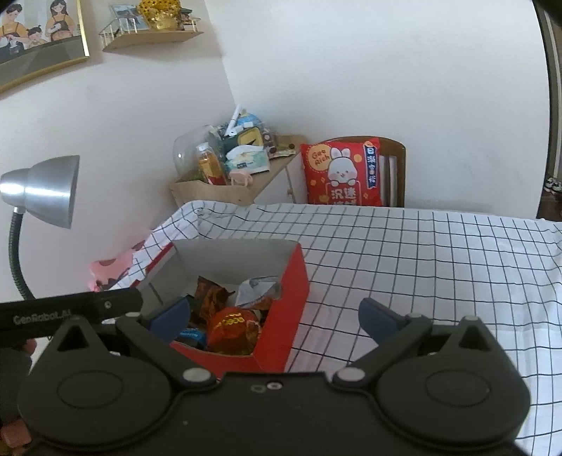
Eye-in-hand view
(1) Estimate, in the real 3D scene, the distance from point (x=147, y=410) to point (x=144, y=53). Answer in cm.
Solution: 108.3
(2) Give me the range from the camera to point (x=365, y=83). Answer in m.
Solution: 0.934
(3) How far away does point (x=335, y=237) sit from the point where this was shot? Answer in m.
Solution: 0.565
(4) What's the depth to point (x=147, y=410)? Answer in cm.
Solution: 4.1
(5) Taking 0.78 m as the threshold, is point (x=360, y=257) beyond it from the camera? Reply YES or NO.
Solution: NO
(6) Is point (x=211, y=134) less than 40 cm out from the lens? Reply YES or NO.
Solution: NO
